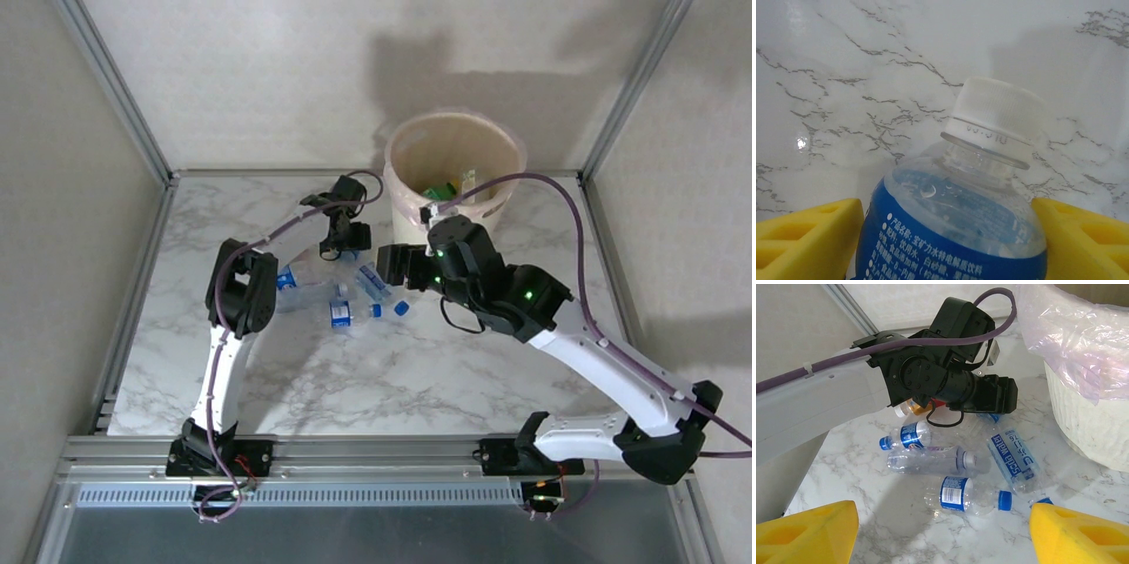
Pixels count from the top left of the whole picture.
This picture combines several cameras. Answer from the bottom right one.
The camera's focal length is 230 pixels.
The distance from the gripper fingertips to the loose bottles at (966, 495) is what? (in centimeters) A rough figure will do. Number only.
29
